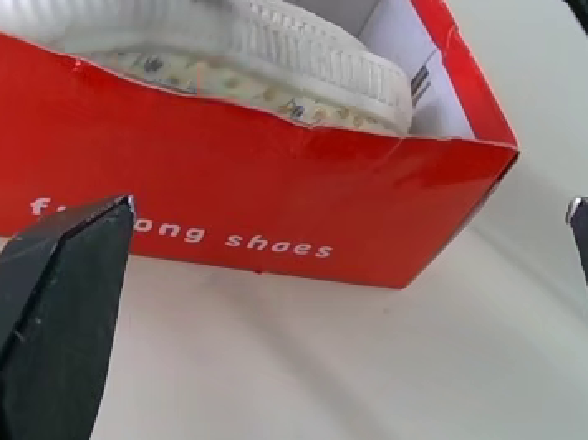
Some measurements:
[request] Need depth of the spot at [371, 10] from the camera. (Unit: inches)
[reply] I'd say 12.0 in.
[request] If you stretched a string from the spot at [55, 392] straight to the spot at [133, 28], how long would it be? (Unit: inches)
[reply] About 5.2 in apart.
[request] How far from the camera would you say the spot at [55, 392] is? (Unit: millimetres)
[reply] Estimated at 73 mm.
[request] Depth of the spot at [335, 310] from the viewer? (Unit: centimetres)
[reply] Depth: 23.0 cm.
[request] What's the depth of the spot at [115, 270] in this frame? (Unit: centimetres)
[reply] Looks like 9.7 cm.
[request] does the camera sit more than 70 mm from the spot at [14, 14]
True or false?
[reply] True
